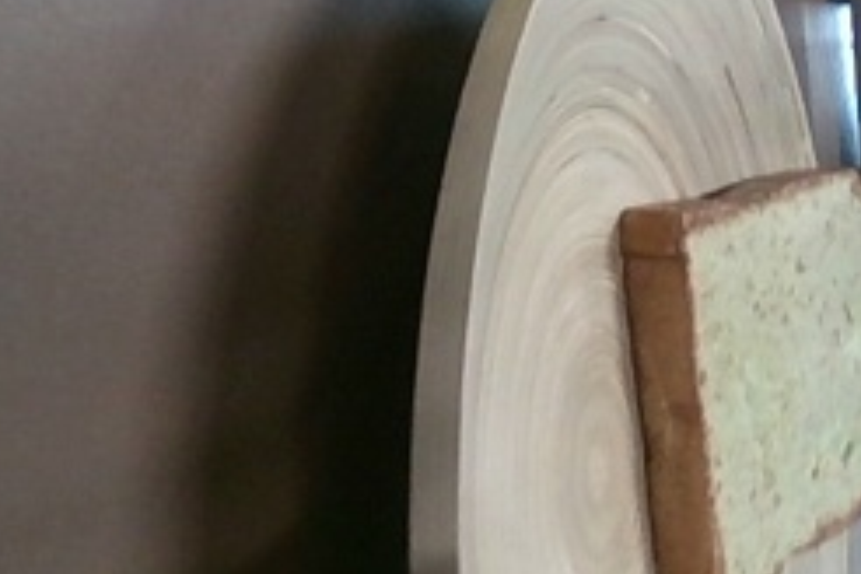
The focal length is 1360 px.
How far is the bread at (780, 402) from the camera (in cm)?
42.0
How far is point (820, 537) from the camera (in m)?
0.439
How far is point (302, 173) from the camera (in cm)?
25.1
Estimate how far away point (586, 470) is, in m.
0.344
